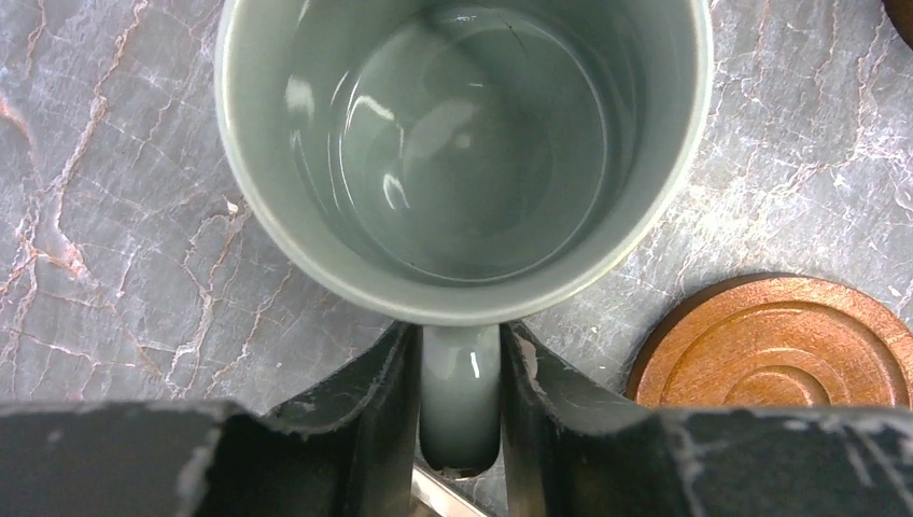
Input: distance gripper fingertips→the grey-green cup @ (463, 140) in cm?
Output: about 5.8 cm
